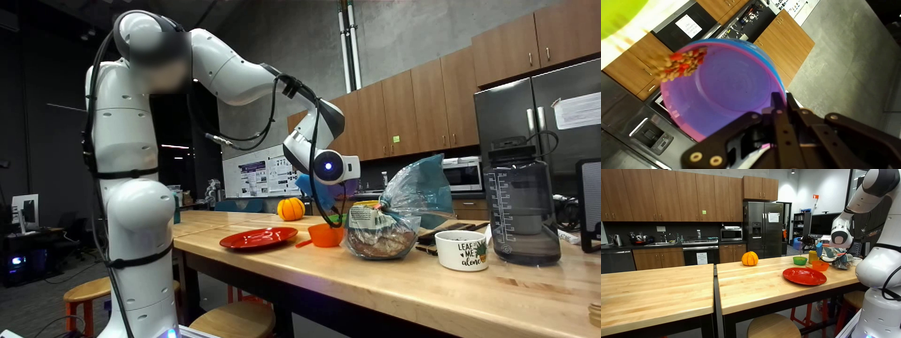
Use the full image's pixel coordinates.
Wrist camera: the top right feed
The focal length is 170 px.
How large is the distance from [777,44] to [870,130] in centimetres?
276.3

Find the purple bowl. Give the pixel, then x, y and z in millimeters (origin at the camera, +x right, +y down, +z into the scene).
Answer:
(734, 79), at (-19, -6, 198)

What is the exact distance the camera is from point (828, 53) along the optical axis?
350.8 cm

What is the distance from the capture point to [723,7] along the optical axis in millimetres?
2443

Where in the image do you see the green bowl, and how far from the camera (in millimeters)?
[619,16], 238 millimeters

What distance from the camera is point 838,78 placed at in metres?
3.616

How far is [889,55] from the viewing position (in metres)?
4.416

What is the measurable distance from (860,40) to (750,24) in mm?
2788

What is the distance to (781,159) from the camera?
0.074 meters

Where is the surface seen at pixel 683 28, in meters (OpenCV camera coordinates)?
(-0.816, -0.676, 2.085)

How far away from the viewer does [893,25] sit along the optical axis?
4.438 metres

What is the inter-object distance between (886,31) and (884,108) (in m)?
1.969

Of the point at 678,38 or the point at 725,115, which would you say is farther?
the point at 678,38

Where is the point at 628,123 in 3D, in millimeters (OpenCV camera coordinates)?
(-1303, 416, 1832)

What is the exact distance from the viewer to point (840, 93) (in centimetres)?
362.3

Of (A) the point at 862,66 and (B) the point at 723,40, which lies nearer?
(B) the point at 723,40

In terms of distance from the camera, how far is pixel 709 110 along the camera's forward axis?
21.0 centimetres

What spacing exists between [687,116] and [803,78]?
322.0 cm

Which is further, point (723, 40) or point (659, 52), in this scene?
point (659, 52)
